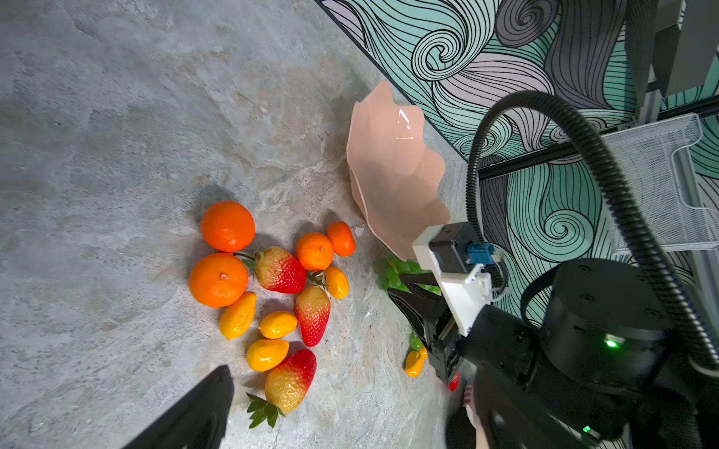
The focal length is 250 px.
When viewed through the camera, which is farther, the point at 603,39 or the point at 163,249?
the point at 603,39

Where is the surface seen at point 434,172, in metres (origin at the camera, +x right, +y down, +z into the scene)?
(0.148, -0.099, 0.462)

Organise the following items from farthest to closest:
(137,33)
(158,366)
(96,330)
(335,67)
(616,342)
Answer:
(335,67)
(137,33)
(158,366)
(96,330)
(616,342)

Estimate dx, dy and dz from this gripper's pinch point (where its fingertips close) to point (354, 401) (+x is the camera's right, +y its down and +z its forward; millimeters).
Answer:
(1, 151, 226)

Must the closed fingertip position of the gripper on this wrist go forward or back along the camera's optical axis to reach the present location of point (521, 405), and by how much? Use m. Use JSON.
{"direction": "back", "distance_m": 0.023}

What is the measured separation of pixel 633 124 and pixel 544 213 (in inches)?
10.58

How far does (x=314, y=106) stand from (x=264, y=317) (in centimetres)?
26.1

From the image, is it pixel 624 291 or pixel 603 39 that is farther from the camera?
pixel 603 39

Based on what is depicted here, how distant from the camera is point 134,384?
179 mm

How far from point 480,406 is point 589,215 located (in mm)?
845

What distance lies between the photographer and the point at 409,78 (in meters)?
0.555

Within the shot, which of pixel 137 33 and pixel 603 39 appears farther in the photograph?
pixel 603 39

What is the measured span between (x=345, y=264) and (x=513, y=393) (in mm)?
275

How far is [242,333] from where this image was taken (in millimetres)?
218

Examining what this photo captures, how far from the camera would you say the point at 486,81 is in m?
0.561

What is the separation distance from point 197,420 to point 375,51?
57.7cm

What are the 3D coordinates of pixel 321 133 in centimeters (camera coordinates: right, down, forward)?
(-4.5, -12.6, 34.7)

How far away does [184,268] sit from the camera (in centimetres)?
21.1

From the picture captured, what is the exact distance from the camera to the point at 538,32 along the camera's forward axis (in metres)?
0.462

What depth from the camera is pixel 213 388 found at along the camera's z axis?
0.264 ft

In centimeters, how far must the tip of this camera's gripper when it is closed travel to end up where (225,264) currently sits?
15.6

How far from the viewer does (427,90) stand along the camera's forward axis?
0.584m

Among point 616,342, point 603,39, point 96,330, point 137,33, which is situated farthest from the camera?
point 603,39

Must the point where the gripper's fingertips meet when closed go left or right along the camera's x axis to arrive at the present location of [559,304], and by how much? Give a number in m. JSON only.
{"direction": "right", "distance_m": 0.134}

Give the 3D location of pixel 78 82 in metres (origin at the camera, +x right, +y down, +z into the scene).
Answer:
(-0.198, -0.100, 0.181)

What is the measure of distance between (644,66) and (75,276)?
85.5 cm

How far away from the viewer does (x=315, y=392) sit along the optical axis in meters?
0.283
